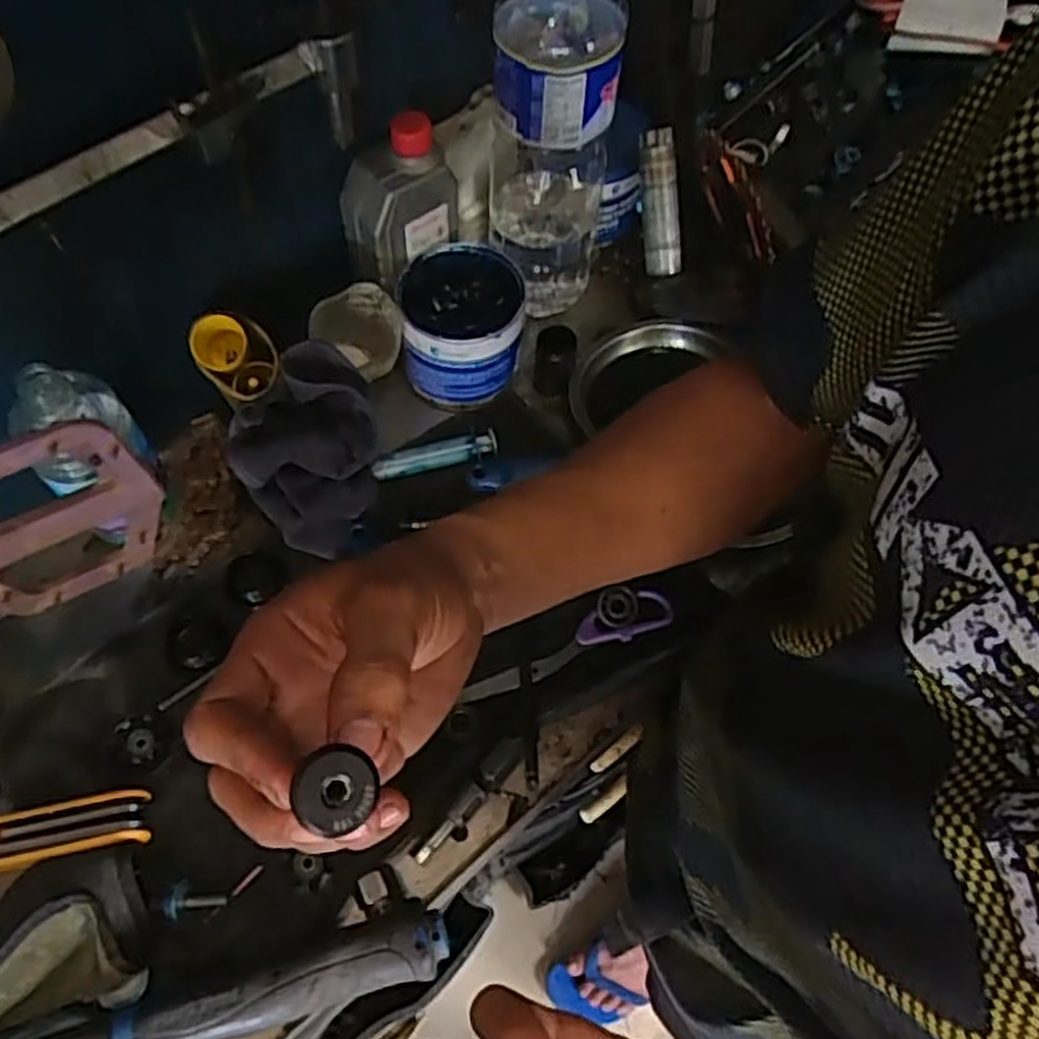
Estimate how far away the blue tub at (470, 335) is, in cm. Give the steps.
Edges: (459, 242), (459, 408)
True size ≈ 13.8 cm
Size in pixels = 408 − 242 = 166 px
Focal length ≈ 810 px
Depth = focal length × true size ÷ size in pixels = 810 × 13.8 ÷ 166 = 67.3 cm
